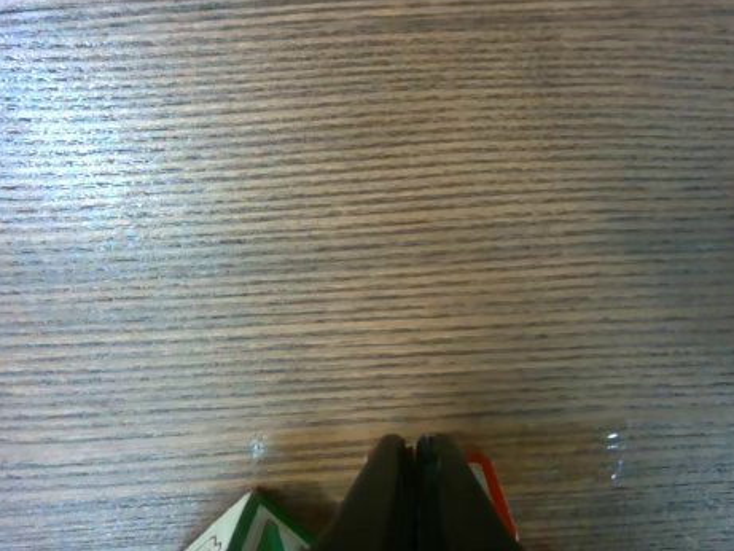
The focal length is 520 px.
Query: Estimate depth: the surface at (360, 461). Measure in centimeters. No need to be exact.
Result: 12
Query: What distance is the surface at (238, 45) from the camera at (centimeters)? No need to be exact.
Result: 11
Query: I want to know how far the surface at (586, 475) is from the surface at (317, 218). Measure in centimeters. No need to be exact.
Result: 9
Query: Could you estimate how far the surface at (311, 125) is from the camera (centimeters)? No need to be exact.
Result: 11
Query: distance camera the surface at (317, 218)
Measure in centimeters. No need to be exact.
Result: 11
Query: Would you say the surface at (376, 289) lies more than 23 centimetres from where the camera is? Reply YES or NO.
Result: NO.
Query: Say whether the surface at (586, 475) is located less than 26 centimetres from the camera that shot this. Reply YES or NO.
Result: YES.
